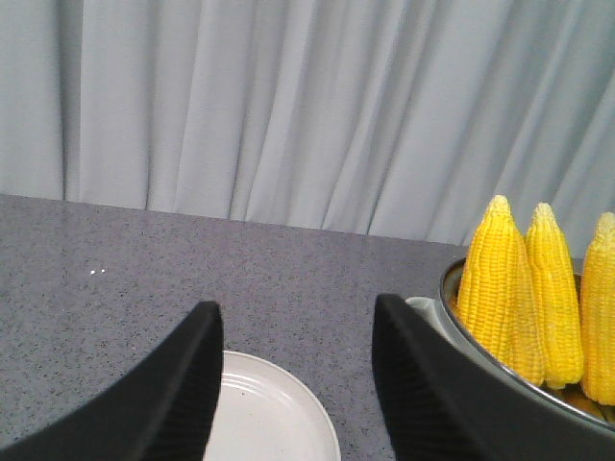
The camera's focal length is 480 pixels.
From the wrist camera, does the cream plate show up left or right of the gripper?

left

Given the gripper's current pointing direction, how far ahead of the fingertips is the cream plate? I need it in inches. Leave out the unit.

9.0

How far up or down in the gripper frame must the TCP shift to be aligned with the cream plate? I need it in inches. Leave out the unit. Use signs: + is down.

+10.1

